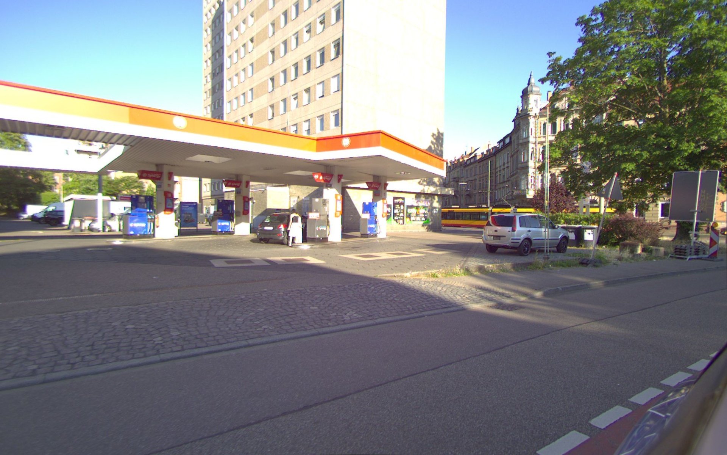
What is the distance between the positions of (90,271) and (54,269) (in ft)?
3.09

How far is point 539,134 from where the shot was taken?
190 ft

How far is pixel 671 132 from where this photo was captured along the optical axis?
20496 millimetres

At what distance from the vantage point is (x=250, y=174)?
23.1 m

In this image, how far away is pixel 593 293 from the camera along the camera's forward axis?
8.27 meters

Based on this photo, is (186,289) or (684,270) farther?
(684,270)

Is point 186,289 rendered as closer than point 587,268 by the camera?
Yes

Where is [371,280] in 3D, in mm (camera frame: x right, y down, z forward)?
(285, 1218, 8252)

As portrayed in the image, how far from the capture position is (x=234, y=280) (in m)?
8.39

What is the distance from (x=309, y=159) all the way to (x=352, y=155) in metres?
2.21

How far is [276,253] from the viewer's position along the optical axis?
13516 mm

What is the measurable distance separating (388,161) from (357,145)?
2232 mm

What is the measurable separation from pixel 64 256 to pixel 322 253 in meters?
8.04

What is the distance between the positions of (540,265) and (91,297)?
1113cm

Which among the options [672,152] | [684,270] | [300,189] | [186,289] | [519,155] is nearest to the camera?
[186,289]

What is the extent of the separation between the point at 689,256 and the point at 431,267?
11.6 meters

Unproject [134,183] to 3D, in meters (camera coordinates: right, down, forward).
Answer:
(-45.14, -7.62, 75.68)

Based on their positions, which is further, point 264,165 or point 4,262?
point 264,165

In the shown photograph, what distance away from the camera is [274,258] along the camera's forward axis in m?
12.1

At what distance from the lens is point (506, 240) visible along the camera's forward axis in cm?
1382

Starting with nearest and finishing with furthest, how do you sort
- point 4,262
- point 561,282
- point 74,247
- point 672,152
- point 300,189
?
point 561,282 < point 4,262 < point 74,247 < point 672,152 < point 300,189

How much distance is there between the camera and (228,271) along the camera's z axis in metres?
9.15

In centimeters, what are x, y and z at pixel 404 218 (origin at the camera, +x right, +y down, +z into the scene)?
(421, -44, 3417)
